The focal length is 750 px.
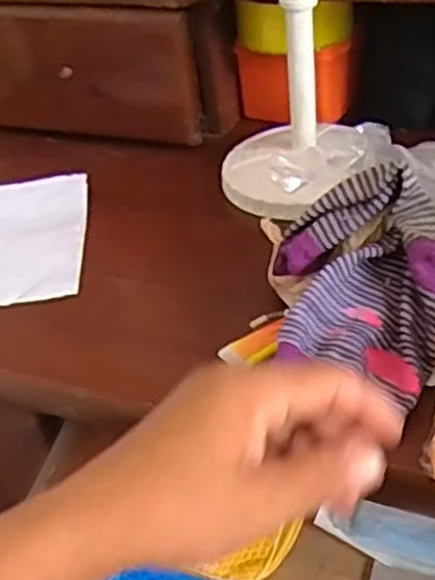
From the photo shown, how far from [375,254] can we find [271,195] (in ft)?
0.475

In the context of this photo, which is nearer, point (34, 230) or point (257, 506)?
point (257, 506)

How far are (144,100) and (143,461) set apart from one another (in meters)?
0.391

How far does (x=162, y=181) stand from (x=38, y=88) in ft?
0.740

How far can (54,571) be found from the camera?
0.250m

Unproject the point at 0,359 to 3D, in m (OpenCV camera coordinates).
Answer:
(-0.135, 0.043, 0.467)

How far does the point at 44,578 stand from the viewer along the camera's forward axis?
249mm

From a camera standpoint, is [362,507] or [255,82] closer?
[362,507]

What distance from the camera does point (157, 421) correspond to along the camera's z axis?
0.270 metres

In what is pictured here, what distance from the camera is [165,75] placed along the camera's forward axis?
0.569m

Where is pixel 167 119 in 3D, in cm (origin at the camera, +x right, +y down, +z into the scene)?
(-3.8, -13.2, 59.2)

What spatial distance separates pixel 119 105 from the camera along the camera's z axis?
1.969 ft

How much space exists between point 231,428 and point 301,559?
0.264 meters

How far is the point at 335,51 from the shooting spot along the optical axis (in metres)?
0.572

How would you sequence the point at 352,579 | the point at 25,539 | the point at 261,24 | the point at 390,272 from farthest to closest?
the point at 261,24
the point at 352,579
the point at 390,272
the point at 25,539

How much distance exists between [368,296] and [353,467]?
0.143 meters

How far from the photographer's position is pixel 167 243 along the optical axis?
1.700 feet

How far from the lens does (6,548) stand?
24.9cm

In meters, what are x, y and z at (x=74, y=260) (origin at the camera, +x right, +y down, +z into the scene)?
(-0.096, -0.020, 0.509)

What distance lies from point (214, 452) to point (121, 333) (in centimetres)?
22.8

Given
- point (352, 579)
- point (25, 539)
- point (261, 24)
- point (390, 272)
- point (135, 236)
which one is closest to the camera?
point (25, 539)

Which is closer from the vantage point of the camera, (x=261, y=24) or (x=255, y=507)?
(x=255, y=507)

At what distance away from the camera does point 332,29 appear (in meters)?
0.564
